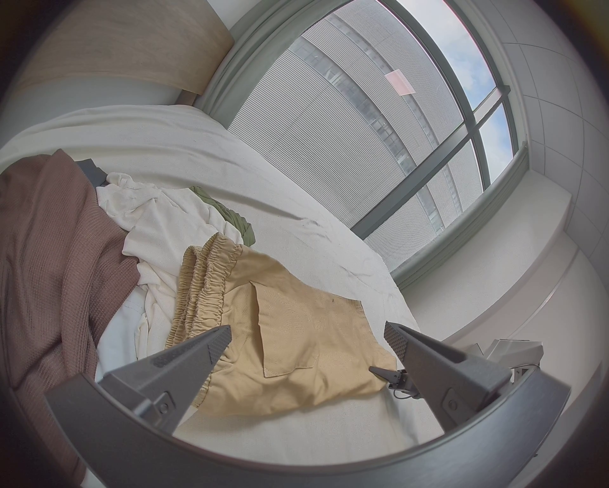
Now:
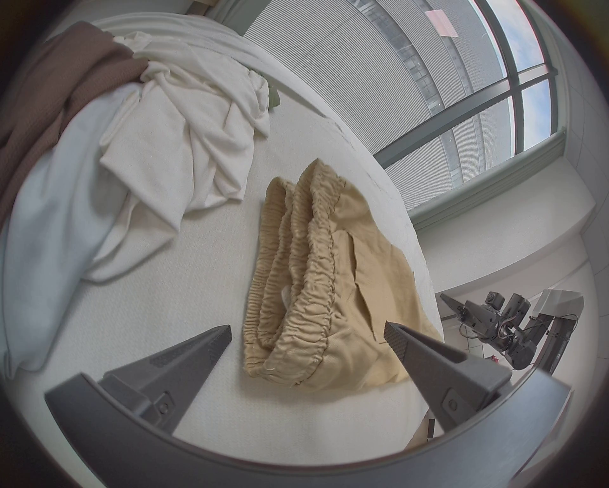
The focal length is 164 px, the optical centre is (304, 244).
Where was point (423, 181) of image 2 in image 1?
[406, 238]
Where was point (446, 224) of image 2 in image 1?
[435, 272]
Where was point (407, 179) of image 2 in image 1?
[392, 240]
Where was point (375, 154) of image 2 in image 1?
[358, 222]
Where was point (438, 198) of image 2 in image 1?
[423, 250]
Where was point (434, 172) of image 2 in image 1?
[415, 228]
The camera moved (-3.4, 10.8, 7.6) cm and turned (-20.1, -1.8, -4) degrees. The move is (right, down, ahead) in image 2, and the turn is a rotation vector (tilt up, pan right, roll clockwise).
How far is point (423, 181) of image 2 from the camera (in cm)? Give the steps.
Match in image 1: (406, 238)
Lens distortion: too large to triangulate
Depth ≈ 129.6 cm
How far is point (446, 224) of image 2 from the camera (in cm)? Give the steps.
Match in image 1: (435, 272)
Lens distortion: too large to triangulate
Depth ≈ 153.0 cm
